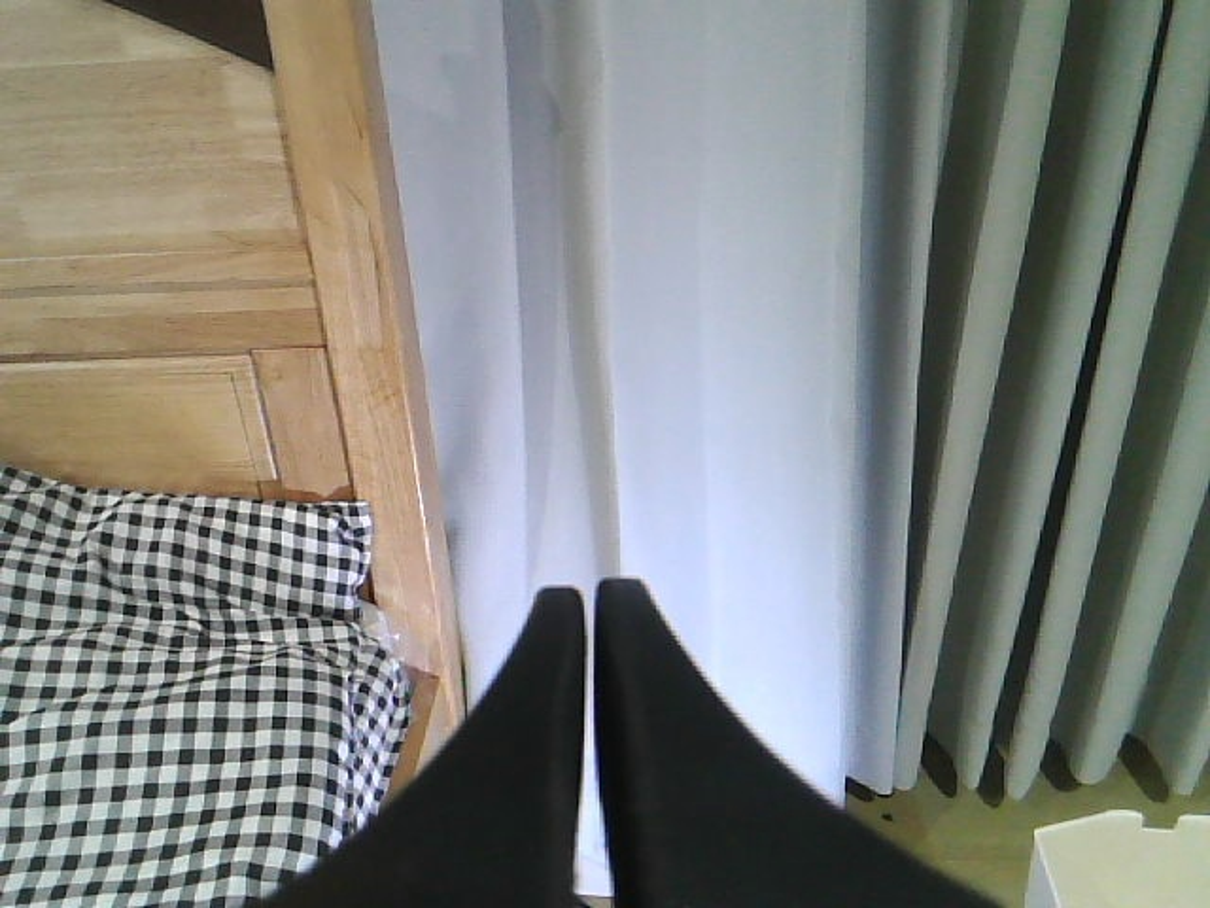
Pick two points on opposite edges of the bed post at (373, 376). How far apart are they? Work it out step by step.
Actual size ≈ 7.5 cm
Edges: (334, 382), (421, 369)
Size in pixels = √((421 − 334)² + (382 − 369)²) = 88 px
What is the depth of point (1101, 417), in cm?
97.0
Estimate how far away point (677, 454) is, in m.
0.899
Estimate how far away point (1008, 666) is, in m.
1.167
